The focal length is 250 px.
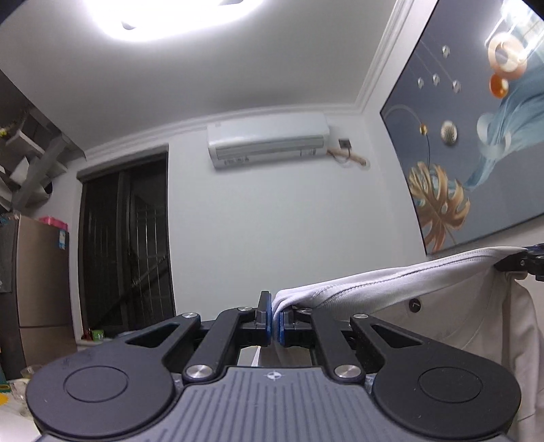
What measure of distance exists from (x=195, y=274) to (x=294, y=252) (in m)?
0.64

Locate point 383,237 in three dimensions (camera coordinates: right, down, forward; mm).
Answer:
(729, 15, 1598)

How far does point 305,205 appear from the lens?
1.64 metres

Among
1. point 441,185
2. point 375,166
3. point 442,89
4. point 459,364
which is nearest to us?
point 459,364

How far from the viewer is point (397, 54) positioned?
1.09m

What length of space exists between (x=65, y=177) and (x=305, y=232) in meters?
2.19

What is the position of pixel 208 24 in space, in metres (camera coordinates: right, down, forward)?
(-0.345, -1.100, 0.953)

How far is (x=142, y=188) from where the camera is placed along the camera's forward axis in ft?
5.85

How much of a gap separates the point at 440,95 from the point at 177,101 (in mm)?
1611

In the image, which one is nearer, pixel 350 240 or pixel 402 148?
pixel 402 148

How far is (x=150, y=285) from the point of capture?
1.60 m

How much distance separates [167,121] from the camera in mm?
1673

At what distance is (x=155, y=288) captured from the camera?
1.59 m

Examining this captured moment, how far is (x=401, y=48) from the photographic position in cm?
102.9

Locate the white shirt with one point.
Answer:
(390, 284)

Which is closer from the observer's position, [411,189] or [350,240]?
[411,189]

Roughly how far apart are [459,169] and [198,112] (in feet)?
5.57

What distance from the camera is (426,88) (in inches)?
37.59
